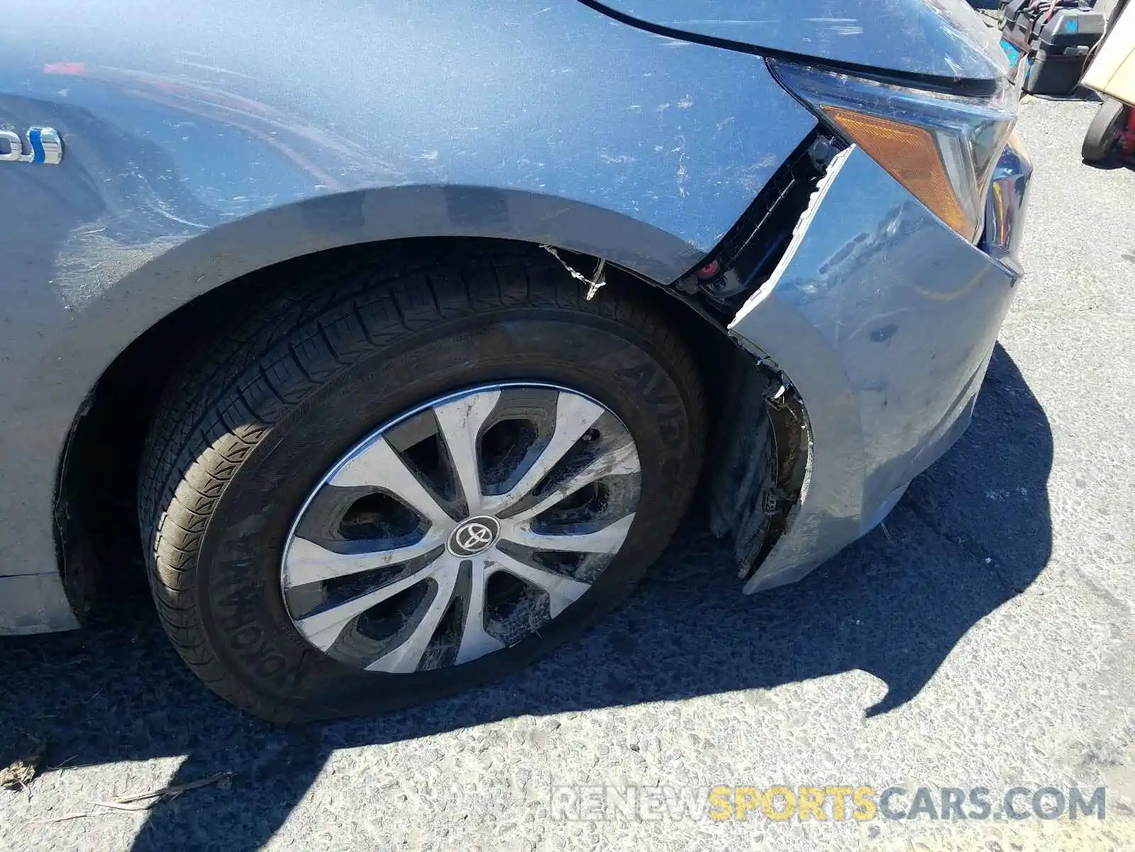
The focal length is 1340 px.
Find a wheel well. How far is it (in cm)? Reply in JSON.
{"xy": [164, 351], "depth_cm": 147.7}
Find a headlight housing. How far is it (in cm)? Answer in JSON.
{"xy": [916, 135], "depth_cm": 144.3}
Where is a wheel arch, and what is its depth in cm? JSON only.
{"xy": [252, 278], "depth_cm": 142.2}
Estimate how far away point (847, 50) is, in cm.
141.1
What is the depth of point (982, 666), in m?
1.813
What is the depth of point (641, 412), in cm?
155.8
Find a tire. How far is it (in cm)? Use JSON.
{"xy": [338, 400], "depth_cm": 139.3}
